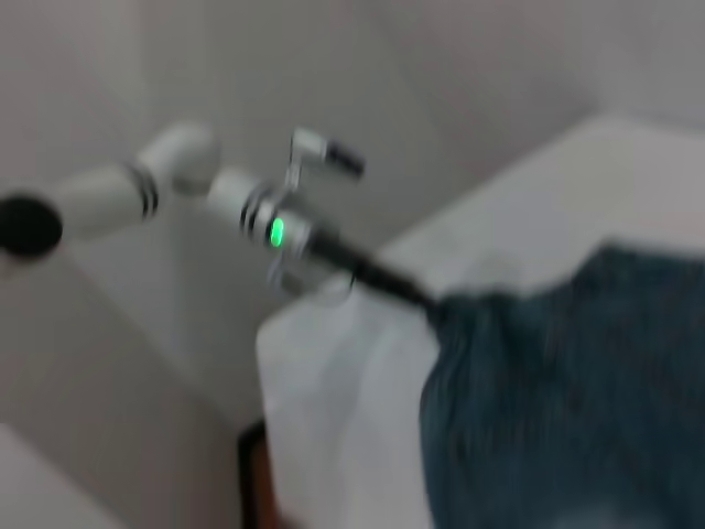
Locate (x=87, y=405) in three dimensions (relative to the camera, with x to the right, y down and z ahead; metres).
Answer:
(-0.502, 0.256, 1.240)

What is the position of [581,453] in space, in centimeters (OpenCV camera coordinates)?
(15.7, 13.3, 47.9)

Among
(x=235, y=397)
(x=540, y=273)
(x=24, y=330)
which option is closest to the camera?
(x=540, y=273)

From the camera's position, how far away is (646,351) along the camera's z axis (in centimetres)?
52.5

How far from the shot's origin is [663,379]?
49.4 cm

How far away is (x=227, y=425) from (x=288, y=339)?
1032 millimetres

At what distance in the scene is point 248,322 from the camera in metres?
1.661

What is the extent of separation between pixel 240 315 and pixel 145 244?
292mm

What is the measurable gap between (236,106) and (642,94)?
2.395 ft

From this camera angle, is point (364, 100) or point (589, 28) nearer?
point (589, 28)

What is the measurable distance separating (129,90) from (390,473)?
91.0cm

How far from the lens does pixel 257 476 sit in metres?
1.963

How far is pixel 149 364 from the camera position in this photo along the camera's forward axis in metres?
1.605

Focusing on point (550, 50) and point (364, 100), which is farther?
point (364, 100)

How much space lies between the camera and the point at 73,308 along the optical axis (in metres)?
1.379

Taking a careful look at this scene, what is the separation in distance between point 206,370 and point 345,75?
0.848m

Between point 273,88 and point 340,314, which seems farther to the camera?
point 273,88

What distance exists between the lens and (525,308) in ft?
2.159

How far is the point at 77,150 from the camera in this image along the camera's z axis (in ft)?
4.008

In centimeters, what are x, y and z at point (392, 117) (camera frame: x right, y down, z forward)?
(6.5, -29.6, 132.6)

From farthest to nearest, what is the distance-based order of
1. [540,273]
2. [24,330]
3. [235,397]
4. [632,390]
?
[235,397] → [24,330] → [540,273] → [632,390]

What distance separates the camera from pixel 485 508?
0.477 meters

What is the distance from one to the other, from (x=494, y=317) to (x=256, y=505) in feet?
4.685
